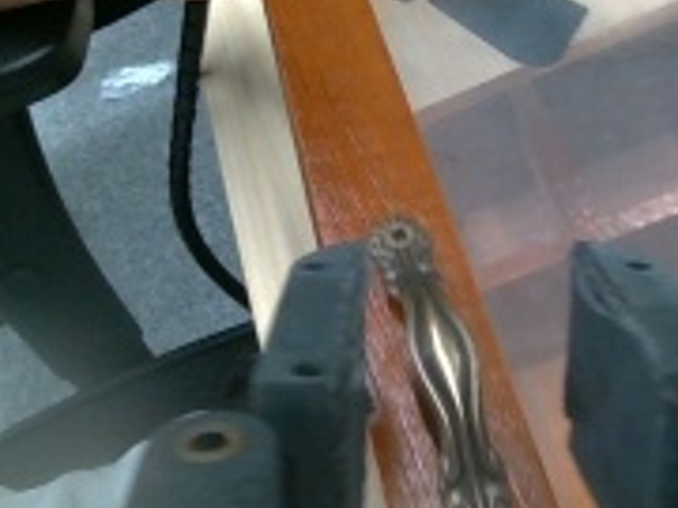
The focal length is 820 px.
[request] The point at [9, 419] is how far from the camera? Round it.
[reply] About 128 cm.
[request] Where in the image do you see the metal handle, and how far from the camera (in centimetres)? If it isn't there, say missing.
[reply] [450, 396], 10 cm
